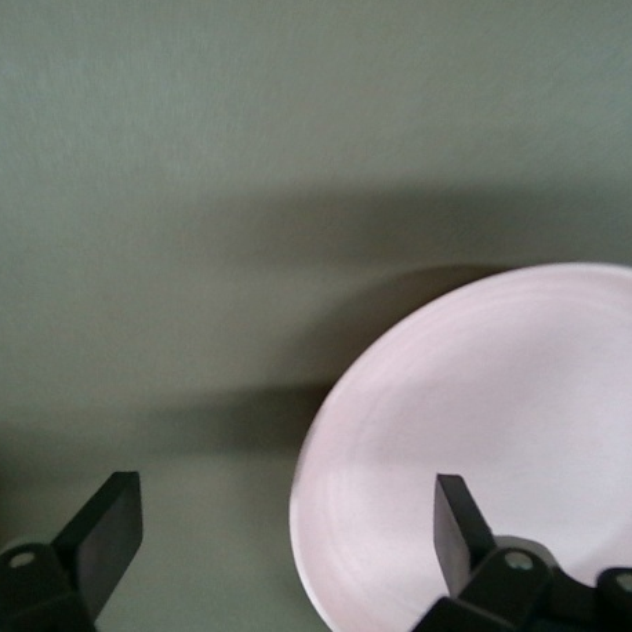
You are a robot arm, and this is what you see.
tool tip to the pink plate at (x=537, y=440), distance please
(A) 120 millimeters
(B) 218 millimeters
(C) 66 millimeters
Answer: A
